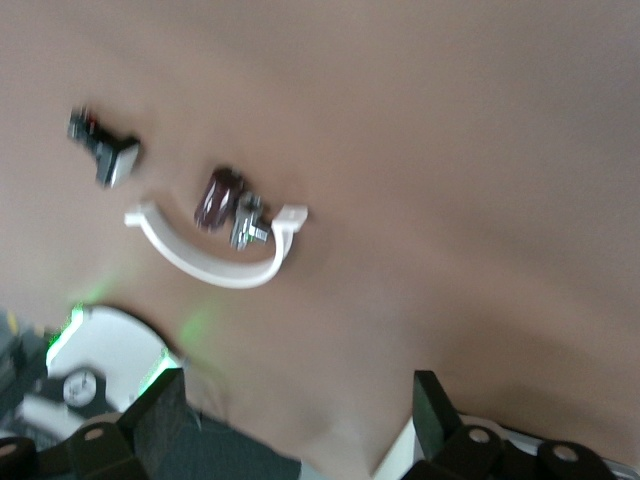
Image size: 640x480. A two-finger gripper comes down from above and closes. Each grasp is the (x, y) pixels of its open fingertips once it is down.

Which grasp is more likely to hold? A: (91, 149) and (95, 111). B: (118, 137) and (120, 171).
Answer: A

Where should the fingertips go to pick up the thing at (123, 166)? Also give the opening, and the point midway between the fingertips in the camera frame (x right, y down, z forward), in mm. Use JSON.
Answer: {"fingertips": [[115, 117], [122, 188]], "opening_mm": 81, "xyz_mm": [-191, -83, 360]}

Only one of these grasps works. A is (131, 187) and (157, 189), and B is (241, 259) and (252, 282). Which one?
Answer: B

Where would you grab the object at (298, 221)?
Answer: [[236, 252], [276, 285]]

